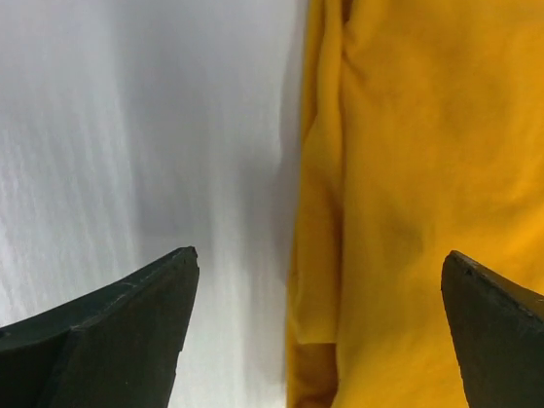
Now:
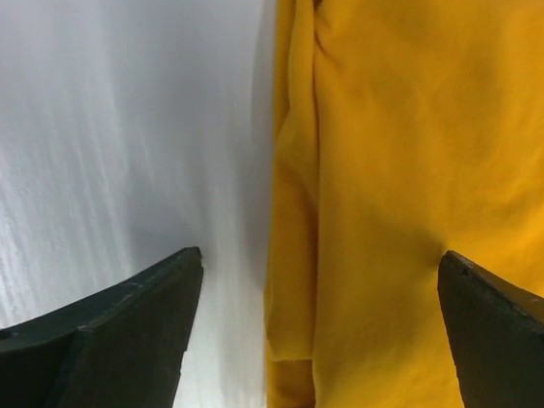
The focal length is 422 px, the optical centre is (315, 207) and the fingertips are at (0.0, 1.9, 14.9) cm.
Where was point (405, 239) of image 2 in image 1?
[420, 235]
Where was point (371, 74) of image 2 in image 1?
[391, 86]
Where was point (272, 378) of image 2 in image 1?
[291, 365]
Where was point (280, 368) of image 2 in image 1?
[299, 357]
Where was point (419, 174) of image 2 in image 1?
[427, 176]
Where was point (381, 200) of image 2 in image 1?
[398, 199]
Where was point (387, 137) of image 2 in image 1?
[399, 142]
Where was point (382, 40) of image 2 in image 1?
[402, 55]
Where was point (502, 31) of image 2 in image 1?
[507, 48]
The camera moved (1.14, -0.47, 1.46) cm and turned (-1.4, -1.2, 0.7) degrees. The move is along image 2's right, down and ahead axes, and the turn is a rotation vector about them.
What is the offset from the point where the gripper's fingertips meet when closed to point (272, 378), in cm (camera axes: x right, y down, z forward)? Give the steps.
Same point in image 1: (291, 365)
Lens distortion: small
Without the rotation = (291, 365) rotated by (1.4, 1.2, -0.7) degrees = (302, 353)
Shift in x = 302 − 272 = 30 px
Pixels from centre = 302 − 315 = -13 px
Depth = (focal length × move right − pixels from centre × move ahead) / shift = (422 × 1.14 − (-13) × 1.46) / 30 = (481.08 − (-18.98)) / 30 = 500.06 / 30 = 16.7 cm
Right of the camera = (x − centre x) × depth / focal length = (272 − 315) × 16.7 / 422 = -1.7 cm
Down from the camera = (y − centre y) × depth / focal length = (378 − 207) × 16.7 / 422 = 6.8 cm
Offset = (right, down, depth) − fingertips = (-1.7, 6.8, 16.7) − (0.0, 1.9, 14.9) = (-1.7, 4.9, 1.8) cm
Would the fingertips close on that exact spot? no
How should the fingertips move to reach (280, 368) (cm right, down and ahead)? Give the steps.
Same point in image 1: (299, 357)
Lens distortion: small
Without the rotation = (299, 357) rotated by (1.4, 1.2, -0.7) degrees = (310, 346)
Shift in x = 310 − 280 = 30 px
Pixels from centre = 310 − 315 = -5 px
Depth = (focal length × move right − pixels from centre × move ahead) / shift = (422 × 1.14 − (-5) × 1.46) / 30 = (481.08 − (-7.3)) / 30 = 488.38 / 30 = 16.3 cm
Right of the camera = (x − centre x) × depth / focal length = (280 − 315) × 16.3 / 422 = -1.4 cm
Down from the camera = (y − centre y) × depth / focal length = (368 − 207) × 16.3 / 422 = 6.2 cm
Offset = (right, down, depth) − fingertips = (-1.4, 6.2, 16.3) − (0.0, 1.9, 14.9) = (-1.4, 4.3, 1.4) cm
Would the fingertips close on that exact spot? no
